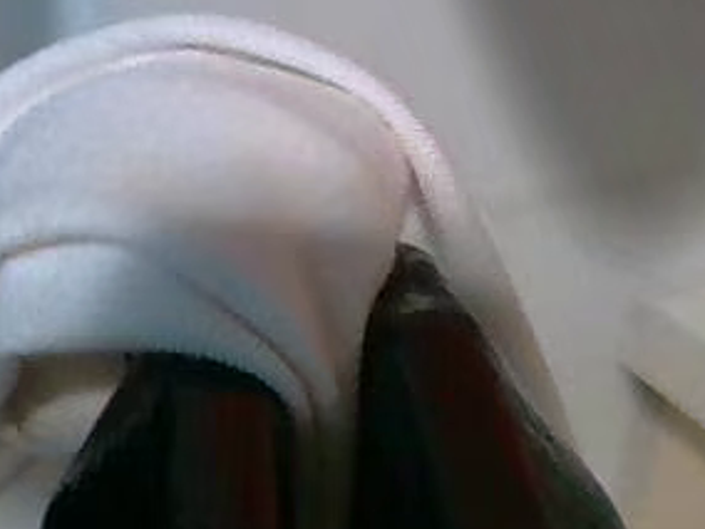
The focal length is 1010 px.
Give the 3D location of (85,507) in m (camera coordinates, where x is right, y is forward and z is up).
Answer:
(-0.017, 0.062, -0.015)

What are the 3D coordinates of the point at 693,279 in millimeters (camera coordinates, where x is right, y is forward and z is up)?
(129, 409, -5)

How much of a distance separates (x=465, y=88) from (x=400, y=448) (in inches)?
9.95

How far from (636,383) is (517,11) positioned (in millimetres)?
182

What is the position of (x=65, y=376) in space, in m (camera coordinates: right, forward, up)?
(-0.023, 0.080, -0.009)

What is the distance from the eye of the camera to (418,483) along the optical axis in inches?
2.58

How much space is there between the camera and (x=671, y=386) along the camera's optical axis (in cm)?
40.0

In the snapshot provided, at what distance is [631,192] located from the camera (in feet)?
1.213

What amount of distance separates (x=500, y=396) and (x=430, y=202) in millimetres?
28

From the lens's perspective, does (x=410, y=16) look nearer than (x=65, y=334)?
No

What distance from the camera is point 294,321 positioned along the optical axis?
70 millimetres

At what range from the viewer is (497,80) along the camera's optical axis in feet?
1.031

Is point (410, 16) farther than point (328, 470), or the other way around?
point (410, 16)

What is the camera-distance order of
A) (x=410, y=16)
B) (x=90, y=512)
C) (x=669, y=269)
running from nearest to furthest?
1. (x=90, y=512)
2. (x=410, y=16)
3. (x=669, y=269)

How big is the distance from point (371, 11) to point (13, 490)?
20.9 centimetres

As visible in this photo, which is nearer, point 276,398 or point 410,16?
point 276,398

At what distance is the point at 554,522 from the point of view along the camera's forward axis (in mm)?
66

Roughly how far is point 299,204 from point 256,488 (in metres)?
0.023

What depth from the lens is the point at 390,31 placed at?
28.6 cm

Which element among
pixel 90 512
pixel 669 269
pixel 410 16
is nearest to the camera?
pixel 90 512

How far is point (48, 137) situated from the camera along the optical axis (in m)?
0.083

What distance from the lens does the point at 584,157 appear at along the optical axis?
350 millimetres
